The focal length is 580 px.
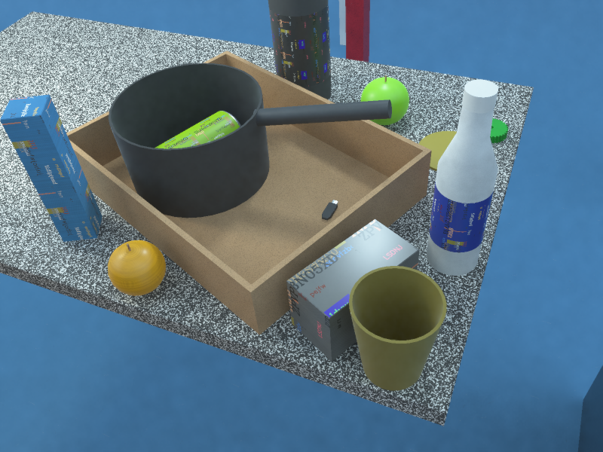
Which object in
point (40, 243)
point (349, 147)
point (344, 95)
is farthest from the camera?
point (344, 95)

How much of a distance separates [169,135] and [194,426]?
876 mm

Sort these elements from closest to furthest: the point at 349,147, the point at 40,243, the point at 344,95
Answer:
1. the point at 40,243
2. the point at 349,147
3. the point at 344,95

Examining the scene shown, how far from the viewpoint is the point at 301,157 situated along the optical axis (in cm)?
84.2

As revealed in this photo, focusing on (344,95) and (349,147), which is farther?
(344,95)

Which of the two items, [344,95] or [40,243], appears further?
[344,95]

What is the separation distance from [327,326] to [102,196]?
40.6cm

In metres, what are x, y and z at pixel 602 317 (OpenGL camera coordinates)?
(0.838, -0.255, -1.616)

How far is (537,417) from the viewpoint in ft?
4.679

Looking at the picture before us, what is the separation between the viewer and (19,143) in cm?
64.3

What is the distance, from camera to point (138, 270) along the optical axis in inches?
25.38

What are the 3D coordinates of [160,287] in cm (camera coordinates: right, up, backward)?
(-16.7, -7.3, -69.1)

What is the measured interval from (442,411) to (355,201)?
1.000 feet

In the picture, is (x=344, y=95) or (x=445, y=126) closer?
(x=445, y=126)

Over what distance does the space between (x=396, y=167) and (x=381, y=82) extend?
152 millimetres

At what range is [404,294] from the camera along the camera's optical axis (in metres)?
0.571

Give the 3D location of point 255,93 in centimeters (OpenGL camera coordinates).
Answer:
(-6.2, 18.1, -79.3)

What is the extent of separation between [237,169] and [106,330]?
1.143 m

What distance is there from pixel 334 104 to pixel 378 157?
5.01 inches

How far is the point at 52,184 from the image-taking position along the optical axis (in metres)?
0.687

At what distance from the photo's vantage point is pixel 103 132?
83.4cm

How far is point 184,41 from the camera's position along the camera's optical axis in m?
1.123

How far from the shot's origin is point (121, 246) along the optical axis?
662 mm
